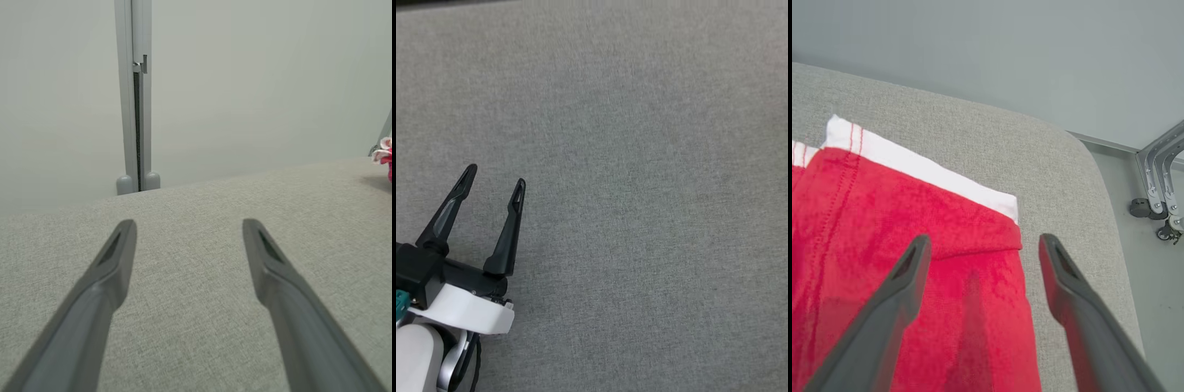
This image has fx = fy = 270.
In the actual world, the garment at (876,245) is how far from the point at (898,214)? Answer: 26 mm
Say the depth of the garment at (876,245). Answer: 164 mm
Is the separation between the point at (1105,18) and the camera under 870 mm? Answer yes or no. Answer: yes
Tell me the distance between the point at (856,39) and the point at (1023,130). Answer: 405 mm
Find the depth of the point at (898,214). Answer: 179 mm
